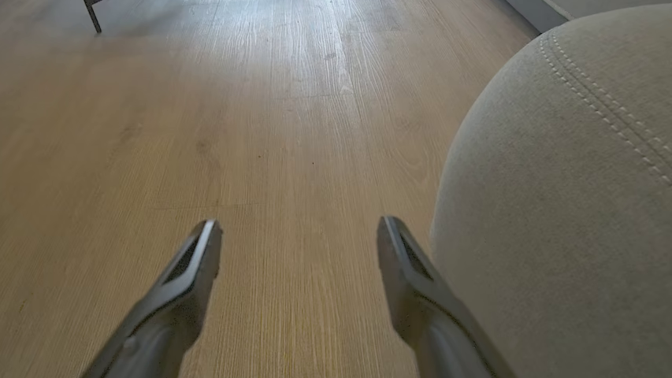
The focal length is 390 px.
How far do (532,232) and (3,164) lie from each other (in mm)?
870

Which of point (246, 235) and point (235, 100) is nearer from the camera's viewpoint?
point (246, 235)

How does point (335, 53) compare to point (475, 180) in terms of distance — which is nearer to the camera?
point (475, 180)

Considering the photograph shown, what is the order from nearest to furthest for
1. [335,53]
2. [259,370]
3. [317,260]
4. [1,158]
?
[259,370], [317,260], [1,158], [335,53]

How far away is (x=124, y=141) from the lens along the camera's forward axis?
0.711m

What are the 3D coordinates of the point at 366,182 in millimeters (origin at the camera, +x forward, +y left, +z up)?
(629, -48, 11)

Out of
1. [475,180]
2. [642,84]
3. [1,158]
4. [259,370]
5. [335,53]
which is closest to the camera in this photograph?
[642,84]

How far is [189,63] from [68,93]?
0.290 m

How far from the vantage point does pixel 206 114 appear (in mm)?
763

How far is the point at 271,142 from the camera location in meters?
0.699

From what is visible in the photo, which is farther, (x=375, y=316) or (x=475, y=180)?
(x=375, y=316)

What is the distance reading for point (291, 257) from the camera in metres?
0.534

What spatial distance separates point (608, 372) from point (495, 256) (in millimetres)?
92

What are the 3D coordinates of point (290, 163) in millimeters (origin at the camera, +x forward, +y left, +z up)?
(662, 78, 44)

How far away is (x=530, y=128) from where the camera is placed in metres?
0.239

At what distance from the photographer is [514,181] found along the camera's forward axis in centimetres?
24.3

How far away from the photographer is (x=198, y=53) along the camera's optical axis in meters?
0.943

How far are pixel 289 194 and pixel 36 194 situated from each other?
17.47 inches

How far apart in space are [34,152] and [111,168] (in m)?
0.193

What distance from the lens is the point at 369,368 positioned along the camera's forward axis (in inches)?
17.26

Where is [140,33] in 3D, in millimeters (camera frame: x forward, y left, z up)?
(1042, 562, 449)

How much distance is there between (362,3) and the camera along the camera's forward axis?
1121 mm

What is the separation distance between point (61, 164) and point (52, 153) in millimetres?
50
